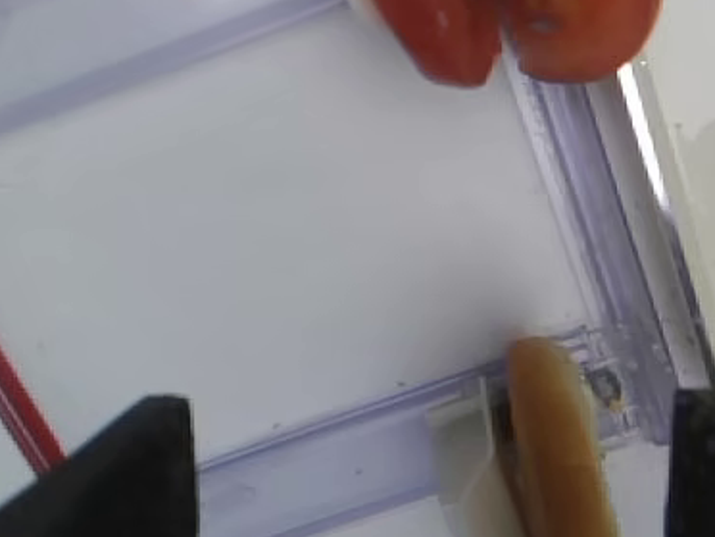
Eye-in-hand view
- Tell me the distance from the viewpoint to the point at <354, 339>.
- 0.262m
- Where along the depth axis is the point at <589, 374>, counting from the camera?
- 0.261m
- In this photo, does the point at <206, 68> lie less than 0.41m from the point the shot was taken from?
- Yes
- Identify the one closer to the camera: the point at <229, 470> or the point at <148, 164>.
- The point at <148, 164>
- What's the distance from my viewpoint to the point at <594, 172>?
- 0.239m
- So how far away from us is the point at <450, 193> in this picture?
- 0.243m
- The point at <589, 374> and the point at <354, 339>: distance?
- 0.066m
